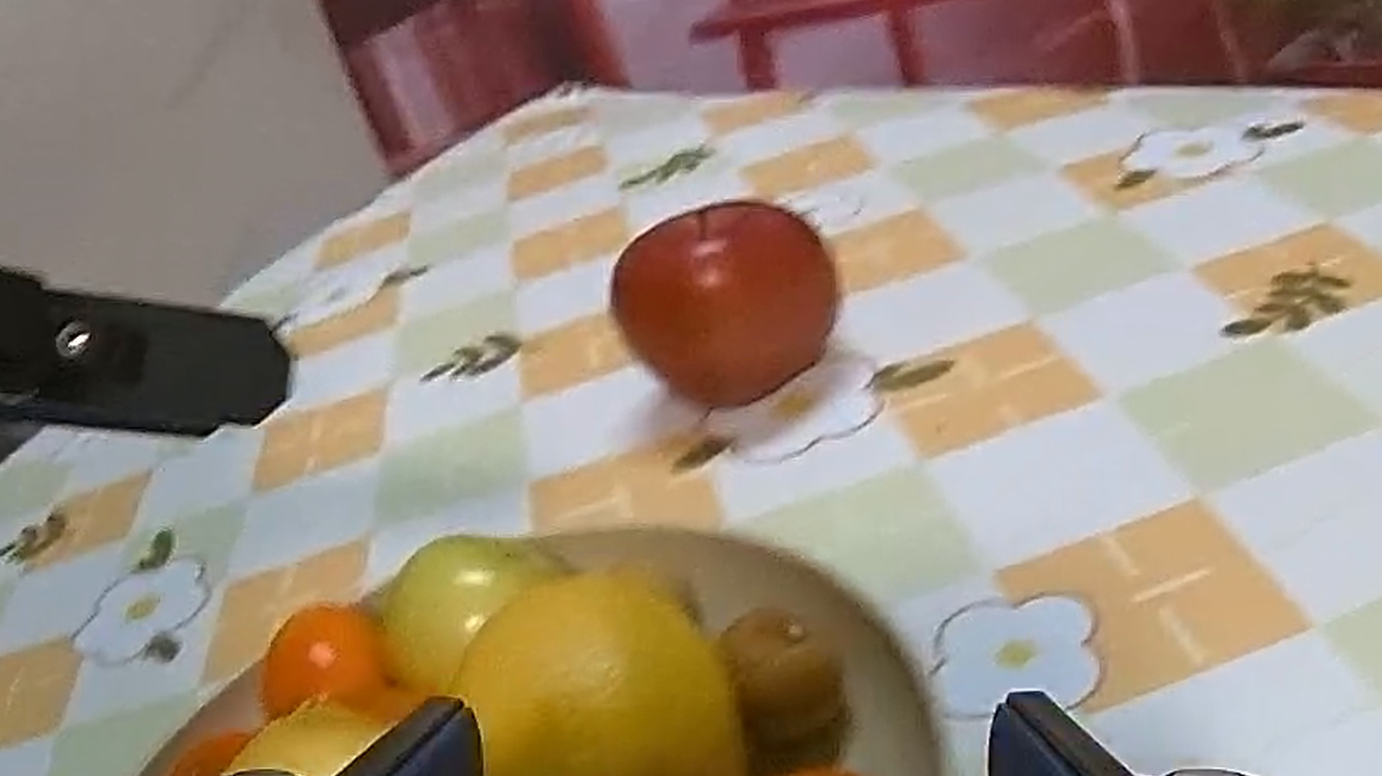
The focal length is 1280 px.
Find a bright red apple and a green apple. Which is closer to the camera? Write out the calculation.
Bright red apple: at (729, 300), depth ≈ 37.1 cm
Green apple: at (451, 591), depth ≈ 28.0 cm
Depths: 28.0 < 37.1
Closer: green apple
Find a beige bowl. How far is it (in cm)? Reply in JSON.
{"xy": [914, 729], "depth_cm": 23.7}
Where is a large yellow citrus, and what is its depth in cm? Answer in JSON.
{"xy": [606, 703], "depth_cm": 22.5}
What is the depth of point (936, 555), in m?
0.32
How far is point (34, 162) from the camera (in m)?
1.26
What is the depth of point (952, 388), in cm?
37.8
